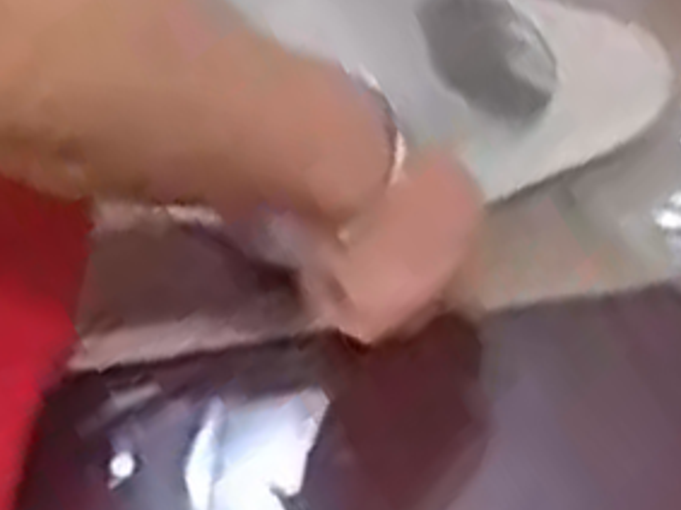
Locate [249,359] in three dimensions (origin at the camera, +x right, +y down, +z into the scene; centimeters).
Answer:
(-3.3, 3.8, 69.1)

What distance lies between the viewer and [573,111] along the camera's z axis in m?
0.826

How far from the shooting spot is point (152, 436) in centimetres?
67.7

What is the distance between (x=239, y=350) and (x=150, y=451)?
0.156ft

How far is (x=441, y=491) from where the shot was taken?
2.074 ft

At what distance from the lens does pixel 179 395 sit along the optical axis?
68.2 cm

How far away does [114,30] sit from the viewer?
2.311 feet

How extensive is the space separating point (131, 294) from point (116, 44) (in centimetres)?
9.5

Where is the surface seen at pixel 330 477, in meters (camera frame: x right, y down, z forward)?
(-0.003, 0.074, 0.628)

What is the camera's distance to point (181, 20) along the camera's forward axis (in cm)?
71.8

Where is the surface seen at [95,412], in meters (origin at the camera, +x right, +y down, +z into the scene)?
(-0.083, 0.054, 0.665)

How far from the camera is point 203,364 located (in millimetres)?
683

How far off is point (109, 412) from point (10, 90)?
127 mm

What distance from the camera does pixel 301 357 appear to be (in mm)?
696

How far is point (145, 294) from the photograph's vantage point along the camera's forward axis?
695 mm
